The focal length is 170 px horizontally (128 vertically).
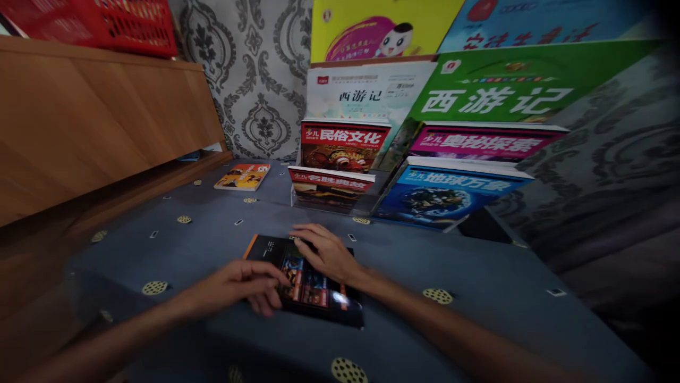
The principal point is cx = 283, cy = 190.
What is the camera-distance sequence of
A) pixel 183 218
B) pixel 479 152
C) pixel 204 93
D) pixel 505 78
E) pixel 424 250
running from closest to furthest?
1. pixel 505 78
2. pixel 479 152
3. pixel 424 250
4. pixel 183 218
5. pixel 204 93

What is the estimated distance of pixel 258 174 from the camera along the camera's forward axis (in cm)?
61.3

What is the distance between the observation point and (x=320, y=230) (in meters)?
0.291

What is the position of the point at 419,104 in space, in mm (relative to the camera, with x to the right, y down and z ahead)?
(210, -177, 259)

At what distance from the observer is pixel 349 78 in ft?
0.837

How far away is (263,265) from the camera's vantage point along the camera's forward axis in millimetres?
239

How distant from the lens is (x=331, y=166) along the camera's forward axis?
367 millimetres

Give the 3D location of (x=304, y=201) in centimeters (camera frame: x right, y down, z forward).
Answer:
(5.7, 3.9, 46.0)

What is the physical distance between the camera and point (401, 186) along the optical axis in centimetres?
31.7

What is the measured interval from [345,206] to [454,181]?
0.677 ft

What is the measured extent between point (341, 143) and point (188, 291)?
0.373 m

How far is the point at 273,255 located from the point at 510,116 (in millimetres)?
473

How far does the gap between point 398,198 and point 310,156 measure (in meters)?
0.211

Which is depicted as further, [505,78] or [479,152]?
[479,152]

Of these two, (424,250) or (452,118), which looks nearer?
(452,118)

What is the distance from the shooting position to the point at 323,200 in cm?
42.6

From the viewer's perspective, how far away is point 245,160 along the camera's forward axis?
0.803m

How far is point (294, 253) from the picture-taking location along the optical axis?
32.8 cm

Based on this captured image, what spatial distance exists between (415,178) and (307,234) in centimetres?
22.6

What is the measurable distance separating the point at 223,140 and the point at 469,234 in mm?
897

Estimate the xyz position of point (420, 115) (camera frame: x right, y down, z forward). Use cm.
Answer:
(22.2, -16.3, 27.3)

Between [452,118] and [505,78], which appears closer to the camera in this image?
[505,78]

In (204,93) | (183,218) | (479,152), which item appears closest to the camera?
(479,152)
